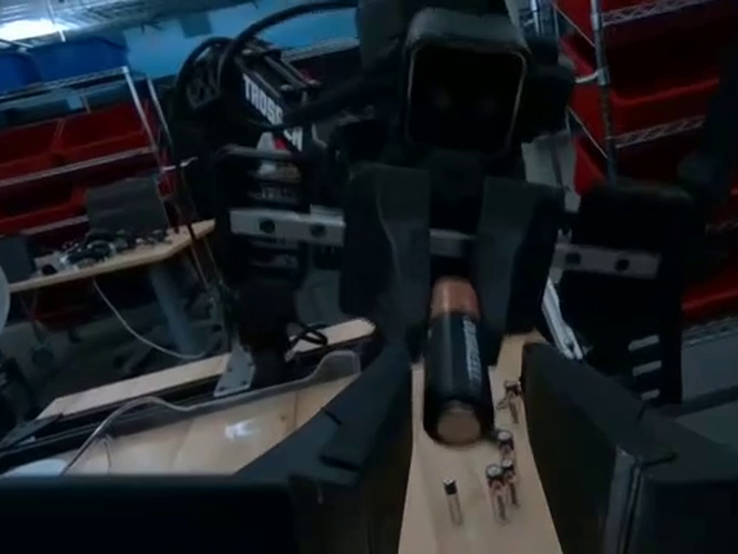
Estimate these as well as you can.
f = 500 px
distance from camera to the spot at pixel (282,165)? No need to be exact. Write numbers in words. twenty centimetres
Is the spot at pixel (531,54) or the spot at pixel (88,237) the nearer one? the spot at pixel (531,54)
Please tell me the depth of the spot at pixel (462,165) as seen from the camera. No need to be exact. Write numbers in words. twenty centimetres
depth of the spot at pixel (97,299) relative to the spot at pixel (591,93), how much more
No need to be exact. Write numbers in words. one hundred seventy centimetres
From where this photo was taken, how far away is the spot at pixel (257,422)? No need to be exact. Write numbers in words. sixty-three centimetres
